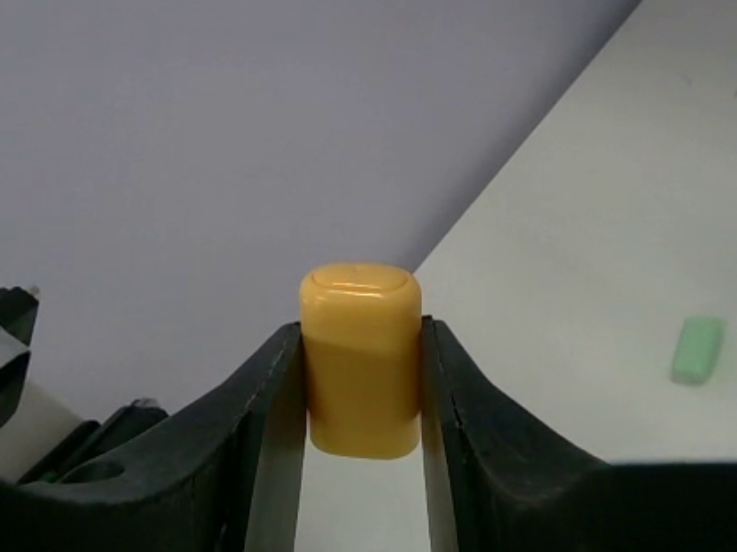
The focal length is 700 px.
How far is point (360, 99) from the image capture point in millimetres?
633

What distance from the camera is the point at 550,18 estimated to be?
2.228 feet

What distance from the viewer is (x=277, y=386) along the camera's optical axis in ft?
0.354

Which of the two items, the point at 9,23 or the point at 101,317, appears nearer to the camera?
the point at 9,23

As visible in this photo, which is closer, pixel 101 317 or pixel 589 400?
pixel 589 400

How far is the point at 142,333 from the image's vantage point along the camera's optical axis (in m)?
0.635

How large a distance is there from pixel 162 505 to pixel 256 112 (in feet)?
1.873

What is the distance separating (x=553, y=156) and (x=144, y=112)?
0.372 m

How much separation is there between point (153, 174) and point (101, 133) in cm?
5.2

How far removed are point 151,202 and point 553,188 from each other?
1.170 feet

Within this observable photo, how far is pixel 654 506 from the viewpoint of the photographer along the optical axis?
0.108ft

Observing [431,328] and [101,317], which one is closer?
[431,328]

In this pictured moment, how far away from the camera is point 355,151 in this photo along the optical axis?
650mm

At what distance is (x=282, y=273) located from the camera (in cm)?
66.8

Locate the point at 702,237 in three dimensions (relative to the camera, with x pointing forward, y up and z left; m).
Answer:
(0.503, 0.028, -0.245)

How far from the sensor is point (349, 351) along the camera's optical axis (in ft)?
0.441

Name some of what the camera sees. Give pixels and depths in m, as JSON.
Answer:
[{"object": "orange-yellow cap", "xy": [358, 377], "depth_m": 0.137}, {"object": "green cap", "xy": [700, 351], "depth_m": 0.442}]

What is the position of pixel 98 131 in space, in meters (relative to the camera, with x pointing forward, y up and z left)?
(0.556, 0.115, 0.214)
